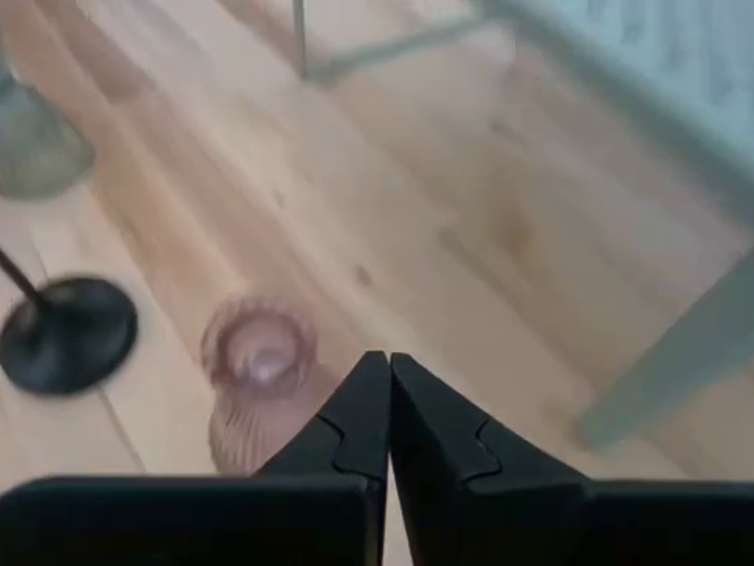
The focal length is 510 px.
To center on the black holder located at (x=68, y=332), the arm must translate left.
